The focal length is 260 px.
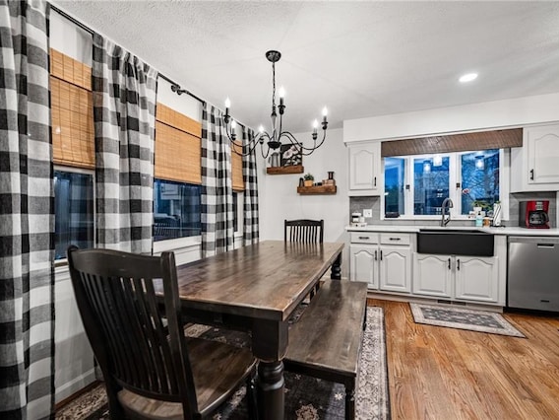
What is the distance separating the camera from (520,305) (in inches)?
108

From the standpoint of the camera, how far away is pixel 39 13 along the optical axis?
1.54m

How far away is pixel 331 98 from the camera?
2937 millimetres

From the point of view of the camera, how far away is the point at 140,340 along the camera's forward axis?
90cm

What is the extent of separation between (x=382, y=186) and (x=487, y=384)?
8.30 feet

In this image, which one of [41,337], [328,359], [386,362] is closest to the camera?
[328,359]

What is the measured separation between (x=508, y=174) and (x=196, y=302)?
157 inches

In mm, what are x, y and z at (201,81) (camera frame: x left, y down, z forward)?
(768, -1273, 2621)

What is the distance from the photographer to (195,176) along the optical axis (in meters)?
2.99

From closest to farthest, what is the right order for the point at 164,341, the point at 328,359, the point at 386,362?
the point at 164,341
the point at 328,359
the point at 386,362

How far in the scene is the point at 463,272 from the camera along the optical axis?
2940mm

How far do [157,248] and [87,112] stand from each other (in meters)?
1.28

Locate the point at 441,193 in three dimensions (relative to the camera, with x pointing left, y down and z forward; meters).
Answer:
(-2.27, -0.23, 3.56)

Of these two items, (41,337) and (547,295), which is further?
(547,295)

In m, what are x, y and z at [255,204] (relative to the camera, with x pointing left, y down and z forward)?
(0.37, -0.09, 4.13)

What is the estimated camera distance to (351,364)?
121cm

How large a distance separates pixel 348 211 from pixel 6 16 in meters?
3.72

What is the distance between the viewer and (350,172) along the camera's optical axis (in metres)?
3.70

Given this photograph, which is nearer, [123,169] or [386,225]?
[123,169]

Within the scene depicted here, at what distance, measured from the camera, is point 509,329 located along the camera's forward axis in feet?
8.00

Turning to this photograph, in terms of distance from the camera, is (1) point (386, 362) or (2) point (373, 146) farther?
(2) point (373, 146)

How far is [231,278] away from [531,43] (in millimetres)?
2798

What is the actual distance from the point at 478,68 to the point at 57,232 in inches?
143
